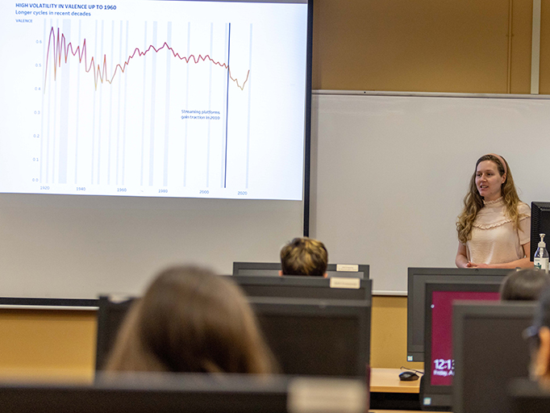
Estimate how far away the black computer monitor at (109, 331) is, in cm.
477.8
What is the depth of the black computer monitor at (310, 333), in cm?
427.5
